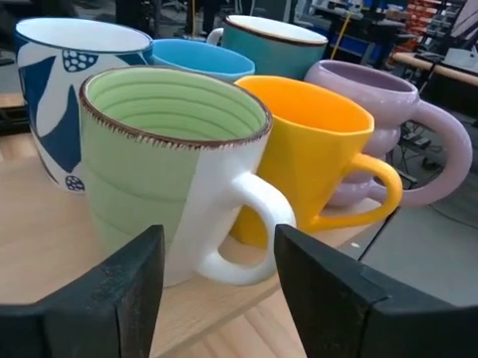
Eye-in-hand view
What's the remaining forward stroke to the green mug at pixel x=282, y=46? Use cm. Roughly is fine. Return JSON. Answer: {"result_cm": 19}
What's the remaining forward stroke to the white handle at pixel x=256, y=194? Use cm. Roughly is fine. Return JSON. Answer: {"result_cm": 3}
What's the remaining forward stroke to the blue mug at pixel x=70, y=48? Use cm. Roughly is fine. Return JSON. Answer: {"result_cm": 8}
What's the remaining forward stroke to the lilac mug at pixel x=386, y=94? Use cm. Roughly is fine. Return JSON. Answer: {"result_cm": 13}
